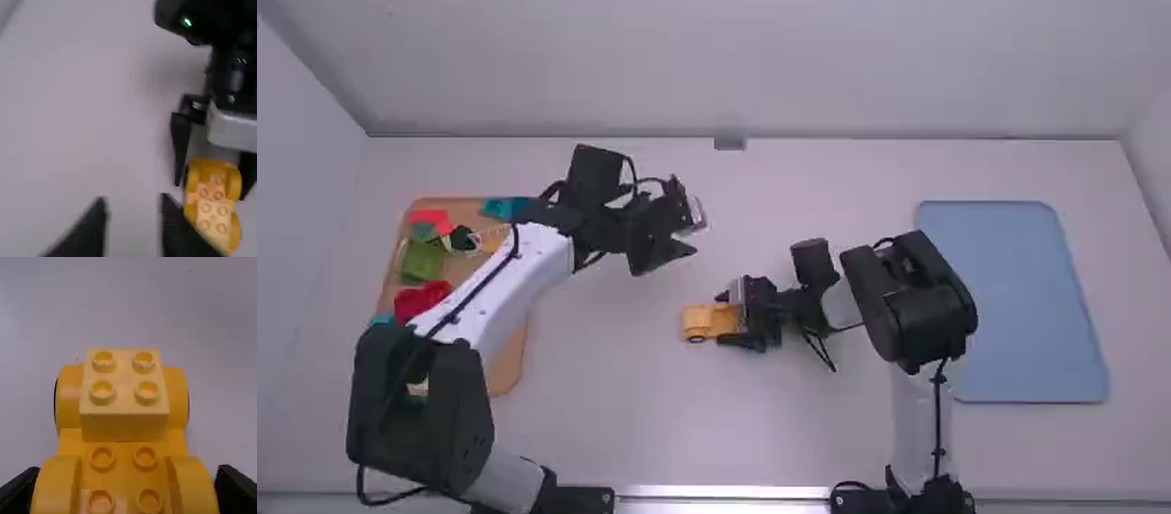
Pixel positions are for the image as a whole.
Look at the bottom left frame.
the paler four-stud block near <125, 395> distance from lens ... 9 cm
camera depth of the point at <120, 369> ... 10 cm
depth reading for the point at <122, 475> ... 9 cm
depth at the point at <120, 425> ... 9 cm
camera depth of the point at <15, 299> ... 21 cm
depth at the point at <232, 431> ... 13 cm
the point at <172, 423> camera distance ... 10 cm
